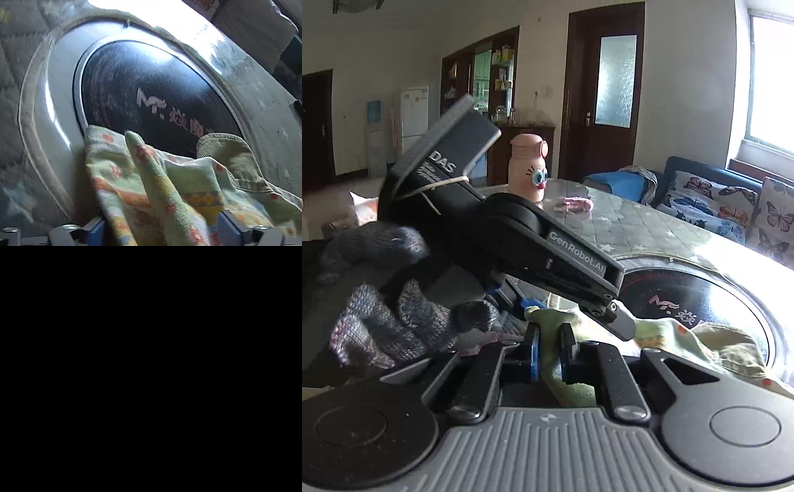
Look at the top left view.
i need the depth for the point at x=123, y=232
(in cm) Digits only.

13.6

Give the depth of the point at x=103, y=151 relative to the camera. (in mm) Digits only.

177

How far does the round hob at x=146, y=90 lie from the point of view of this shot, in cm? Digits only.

28.4

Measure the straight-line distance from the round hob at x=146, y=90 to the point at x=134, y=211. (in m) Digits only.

0.154

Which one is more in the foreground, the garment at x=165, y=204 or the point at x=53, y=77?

garment at x=165, y=204

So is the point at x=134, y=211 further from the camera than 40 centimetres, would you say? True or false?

False

